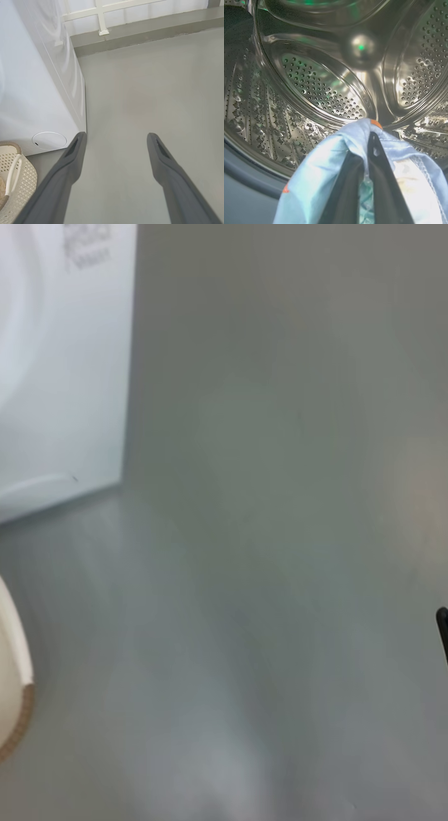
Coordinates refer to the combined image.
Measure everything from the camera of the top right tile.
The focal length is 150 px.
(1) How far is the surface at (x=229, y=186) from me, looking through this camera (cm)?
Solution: It's 16.7 cm away.
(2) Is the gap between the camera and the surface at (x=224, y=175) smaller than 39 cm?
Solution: Yes.
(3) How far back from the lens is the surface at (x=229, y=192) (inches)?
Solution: Approximately 6.5 in.
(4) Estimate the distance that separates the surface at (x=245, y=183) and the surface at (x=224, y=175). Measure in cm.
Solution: The distance is about 2.2 cm.
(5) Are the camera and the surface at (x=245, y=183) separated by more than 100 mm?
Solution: Yes.
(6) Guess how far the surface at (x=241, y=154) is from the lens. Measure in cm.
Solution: It's about 20.3 cm away.
